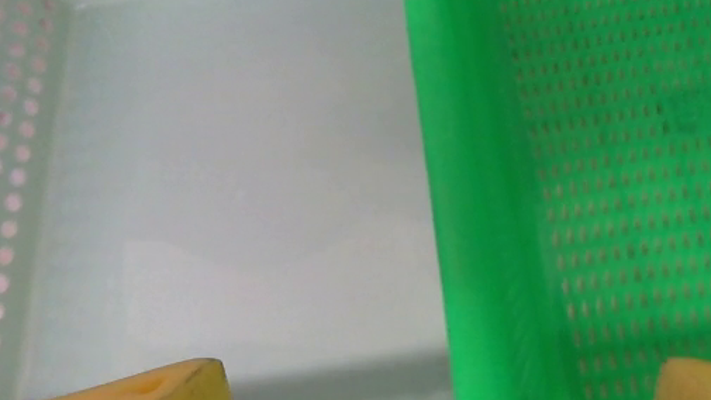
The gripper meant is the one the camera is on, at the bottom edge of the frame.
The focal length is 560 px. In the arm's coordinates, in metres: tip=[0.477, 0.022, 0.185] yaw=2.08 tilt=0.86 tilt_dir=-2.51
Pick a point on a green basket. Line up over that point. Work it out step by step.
Green basket: pixel (651, 11)
Going straight down, the gripper lands at: (474, 395)
Offset right in the picture ~ 0.097 m
Offset up in the picture ~ 0.198 m
Picture right, in the arm's axes = (cos(yaw), sin(yaw)) = (cos(2.08), sin(2.08)) = (-0.487, 0.873)
Picture up, in the arm's axes = (-sin(yaw), cos(yaw)) = (-0.873, -0.487)
Move = offset right * picture right + offset up * picture up = 0.097 * (-0.487, 0.873) + 0.198 * (-0.873, -0.487) = (-0.220, -0.012) m
Goal = tip + move = (0.477, 0.022) + (-0.220, -0.012) = (0.257, 0.010) m
Distance to move = sqrt((-0.220)**2 + (-0.012)**2) = 0.220 m
Lined up to begin with (within 0.02 m)? 0.220 >= 0.02, so no
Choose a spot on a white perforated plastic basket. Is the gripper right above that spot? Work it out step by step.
White perforated plastic basket: pixel (209, 183)
Going straight down, the gripper lands at: (474, 395)
Offset right in the picture ~ -0.151 m
Offset up in the picture ~ 0.112 m
Picture right, in the arm's axes = (cos(yaw), sin(yaw)) = (cos(2.08), sin(2.08)) = (-0.487, 0.873)
Picture up, in the arm's axes = (-sin(yaw), cos(yaw)) = (-0.873, -0.487)
Move = offset right * picture right + offset up * picture up = -0.151 * (-0.487, 0.873) + 0.112 * (-0.873, -0.487) = (-0.024, -0.186) m
Goal = tip + move = (0.477, 0.022) + (-0.024, -0.186) = (0.453, -0.164) m
Distance to move = sqrt((-0.024)**2 + (-0.186)**2) = 0.188 m
Lined up (within 0.02 m)? 0.188 >= 0.02, so no
